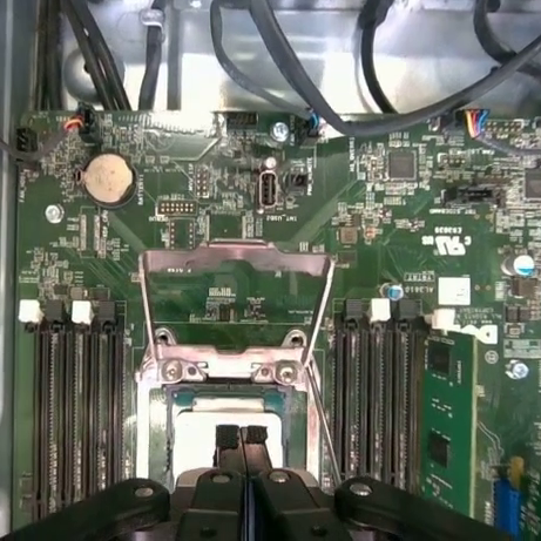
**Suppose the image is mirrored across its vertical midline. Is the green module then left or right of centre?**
Left.

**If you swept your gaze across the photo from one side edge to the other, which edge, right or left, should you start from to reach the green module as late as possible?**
Left.

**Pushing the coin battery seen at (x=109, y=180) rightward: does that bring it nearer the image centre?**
Yes.

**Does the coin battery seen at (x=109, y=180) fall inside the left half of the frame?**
Yes.

